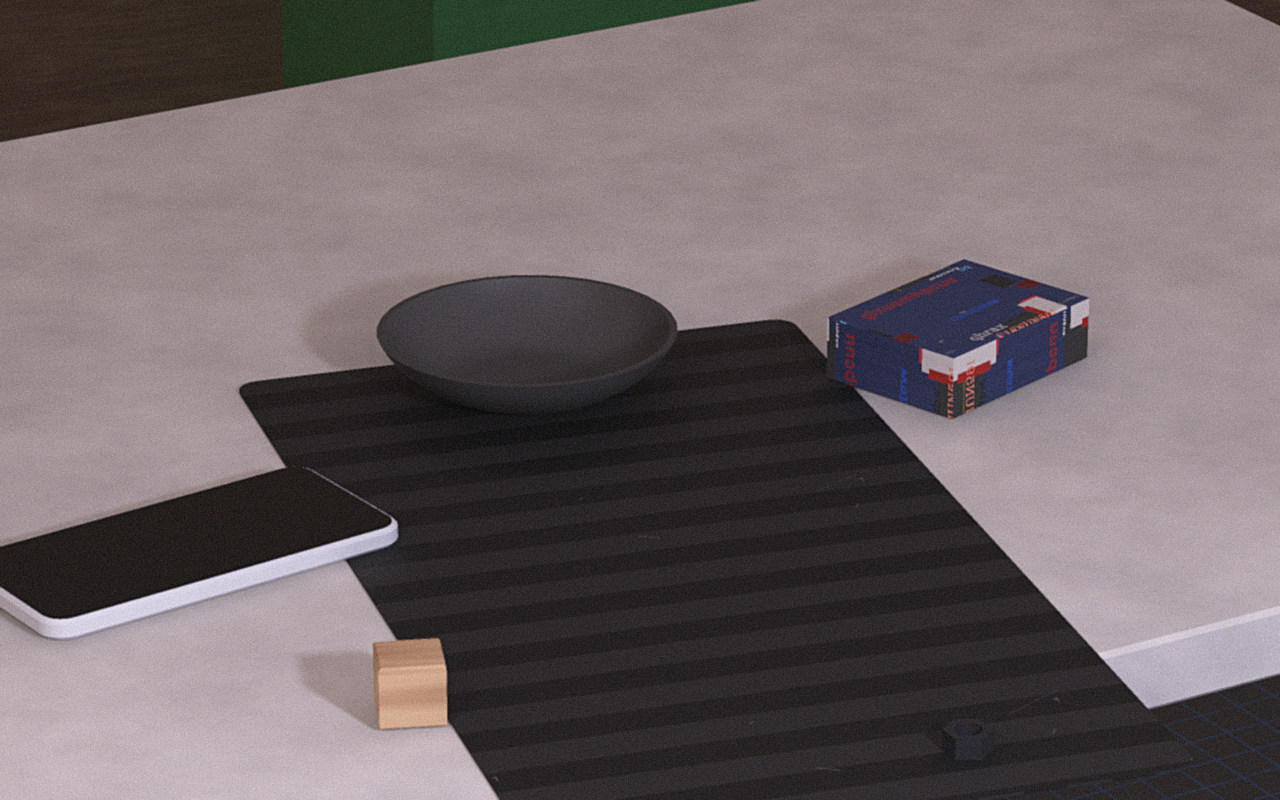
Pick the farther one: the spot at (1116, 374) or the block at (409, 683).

spot at (1116, 374)

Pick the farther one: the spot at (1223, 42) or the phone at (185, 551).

spot at (1223, 42)

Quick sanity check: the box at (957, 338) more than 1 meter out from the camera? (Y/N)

Y

